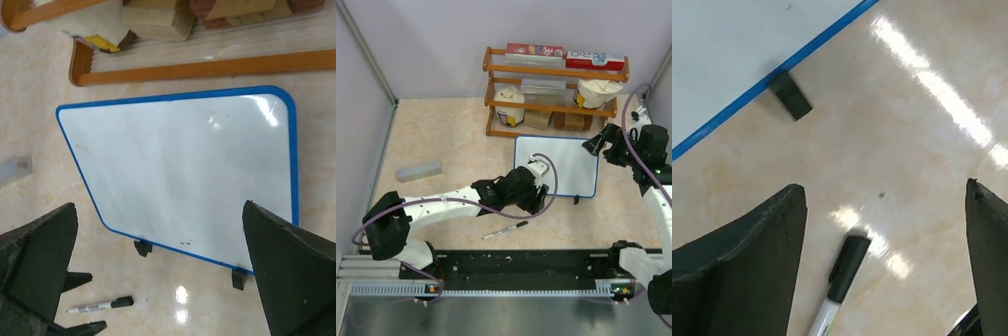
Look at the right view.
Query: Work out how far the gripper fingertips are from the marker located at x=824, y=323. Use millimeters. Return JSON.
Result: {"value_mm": 144}
